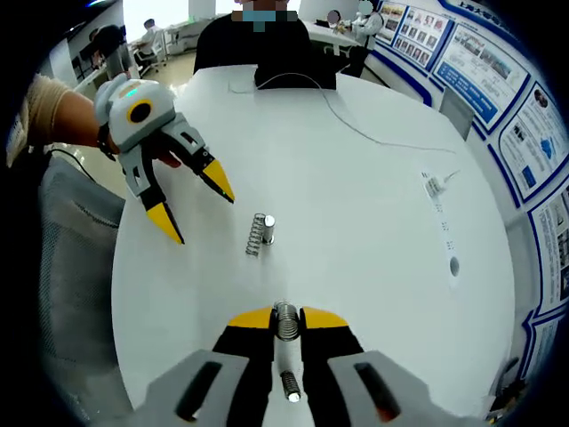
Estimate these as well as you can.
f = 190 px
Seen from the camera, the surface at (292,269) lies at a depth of 8.7 inches.
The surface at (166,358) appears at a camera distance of 5.8 inches.
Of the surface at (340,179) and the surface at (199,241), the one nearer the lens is the surface at (199,241).
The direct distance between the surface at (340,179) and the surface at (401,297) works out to 8.2 inches.
